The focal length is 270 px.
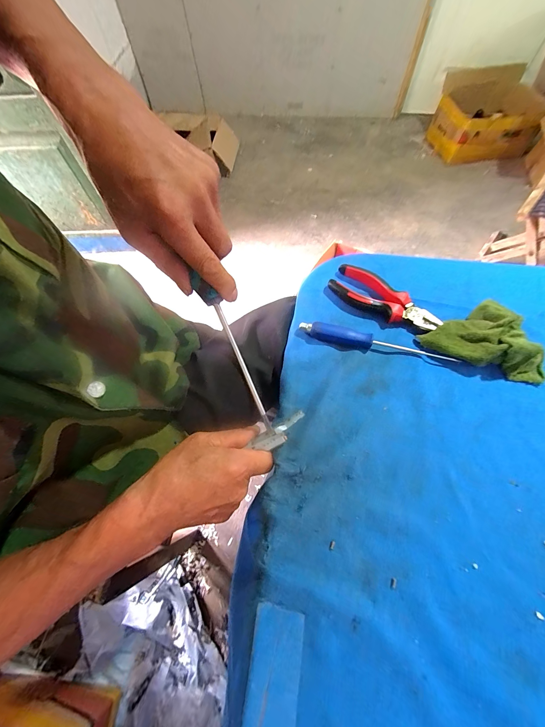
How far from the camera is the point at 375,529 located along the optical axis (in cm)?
26.5

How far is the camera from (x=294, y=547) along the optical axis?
0.258 meters

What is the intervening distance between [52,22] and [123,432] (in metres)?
0.351

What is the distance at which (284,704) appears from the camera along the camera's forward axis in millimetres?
218

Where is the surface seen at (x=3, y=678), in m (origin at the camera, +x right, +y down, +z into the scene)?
(-0.609, 0.714, 0.619)

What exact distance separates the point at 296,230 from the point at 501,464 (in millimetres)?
1329

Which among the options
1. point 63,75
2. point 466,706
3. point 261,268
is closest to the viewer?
point 63,75

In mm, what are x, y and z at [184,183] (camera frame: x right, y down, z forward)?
(-62, -126, 191)

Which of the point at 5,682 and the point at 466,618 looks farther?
the point at 5,682

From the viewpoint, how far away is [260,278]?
1.415m

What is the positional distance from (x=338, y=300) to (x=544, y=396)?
0.859 ft

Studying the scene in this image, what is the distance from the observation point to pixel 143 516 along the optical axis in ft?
0.759

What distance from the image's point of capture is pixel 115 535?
0.222 m

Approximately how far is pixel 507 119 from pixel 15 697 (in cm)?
269.1

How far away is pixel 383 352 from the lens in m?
0.343

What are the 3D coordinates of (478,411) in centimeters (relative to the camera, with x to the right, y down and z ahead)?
(23.4, 5.4, 31.0)

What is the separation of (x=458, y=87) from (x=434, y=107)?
207mm

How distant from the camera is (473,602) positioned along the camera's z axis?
239 millimetres

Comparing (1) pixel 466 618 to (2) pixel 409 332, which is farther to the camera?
(2) pixel 409 332

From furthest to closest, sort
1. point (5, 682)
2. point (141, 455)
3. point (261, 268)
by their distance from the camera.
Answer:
point (261, 268) > point (5, 682) > point (141, 455)

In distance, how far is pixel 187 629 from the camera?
709 millimetres

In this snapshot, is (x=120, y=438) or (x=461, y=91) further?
(x=461, y=91)

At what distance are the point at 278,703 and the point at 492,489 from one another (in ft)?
0.878
